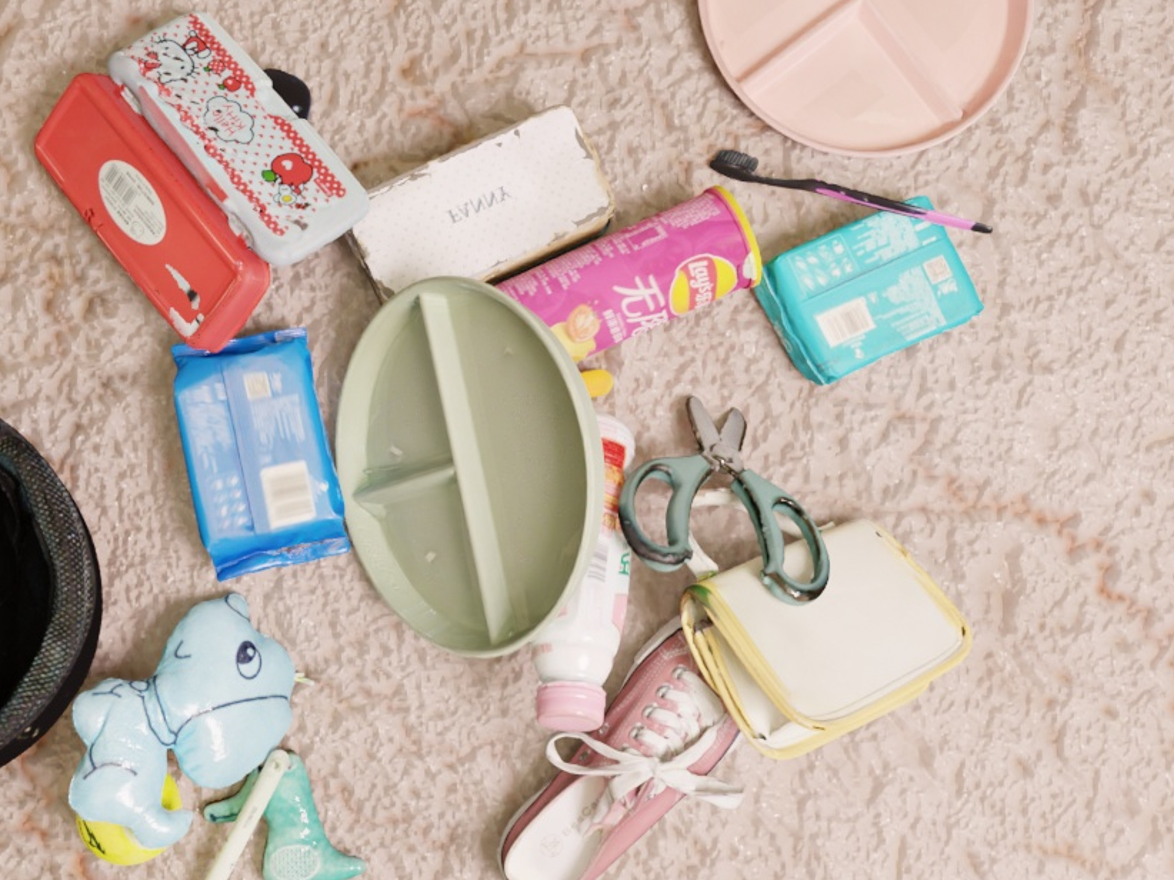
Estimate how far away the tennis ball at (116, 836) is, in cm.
82.7
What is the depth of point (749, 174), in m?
0.85
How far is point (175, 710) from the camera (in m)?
0.80
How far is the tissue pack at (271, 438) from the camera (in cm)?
85.0
